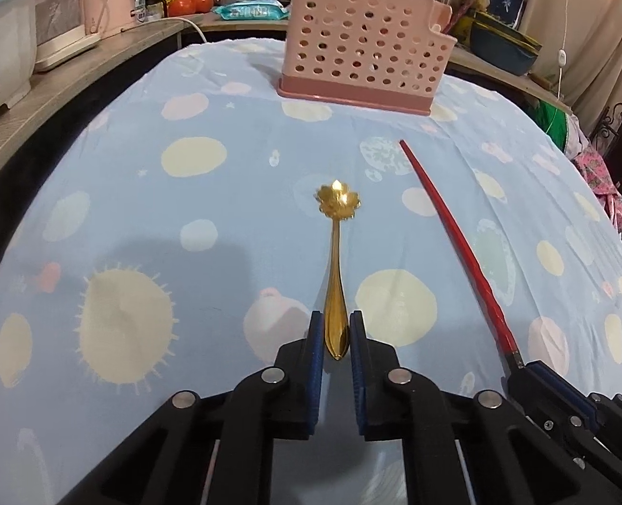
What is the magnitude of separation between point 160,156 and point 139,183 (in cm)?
3.3

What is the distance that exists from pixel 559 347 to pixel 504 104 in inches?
19.63

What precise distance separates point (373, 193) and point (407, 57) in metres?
0.18

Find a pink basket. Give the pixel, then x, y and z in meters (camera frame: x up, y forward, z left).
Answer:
[364, 53], at (0.201, 0.242, -0.050)

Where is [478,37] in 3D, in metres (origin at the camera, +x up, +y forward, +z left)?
(0.633, 0.579, -0.479)

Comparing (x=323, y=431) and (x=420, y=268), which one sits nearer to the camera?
(x=323, y=431)

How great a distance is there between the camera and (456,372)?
0.422 feet

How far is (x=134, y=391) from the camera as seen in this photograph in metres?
0.11

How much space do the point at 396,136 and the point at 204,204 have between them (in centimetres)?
18.4

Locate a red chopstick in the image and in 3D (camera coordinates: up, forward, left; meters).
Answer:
(455, 243), at (0.005, 0.181, -0.098)

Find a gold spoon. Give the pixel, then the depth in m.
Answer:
(336,262), 0.164 m

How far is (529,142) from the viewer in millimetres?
324

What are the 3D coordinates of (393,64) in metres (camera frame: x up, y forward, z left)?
(0.199, 0.253, -0.083)

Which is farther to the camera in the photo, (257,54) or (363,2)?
(257,54)

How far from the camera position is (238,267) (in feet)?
0.51

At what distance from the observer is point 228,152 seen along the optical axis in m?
0.21

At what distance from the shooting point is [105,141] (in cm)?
20.8

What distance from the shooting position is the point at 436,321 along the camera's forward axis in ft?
0.48

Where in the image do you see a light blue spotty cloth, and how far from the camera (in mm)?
(203, 238), 163 mm

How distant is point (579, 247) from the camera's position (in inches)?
7.79

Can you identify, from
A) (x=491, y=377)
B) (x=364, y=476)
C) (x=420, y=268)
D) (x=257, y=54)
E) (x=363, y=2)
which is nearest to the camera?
(x=364, y=476)
